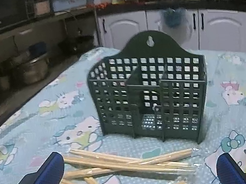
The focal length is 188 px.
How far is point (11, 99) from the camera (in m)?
0.841
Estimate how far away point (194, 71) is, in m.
0.303
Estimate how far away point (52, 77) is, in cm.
104.4
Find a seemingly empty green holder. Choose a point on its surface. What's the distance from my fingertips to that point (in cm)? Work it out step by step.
Where the fingertips would meet: pixel (142, 154), depth ~ 12.9 cm
Seemingly empty green holder: pixel (148, 98), depth ~ 31.1 cm
Forward = object depth - fingertip depth = 31.1 - 12.9 = 18.2 cm
Right of the fingertips ~ 1.2 cm
Down from the fingertips ~ -4.5 cm
Straight-line distance = sqrt(forward**2 + right**2 + down**2) = sqrt(18.2**2 + 1.2**2 + (-4.5)**2) = 18.8 cm
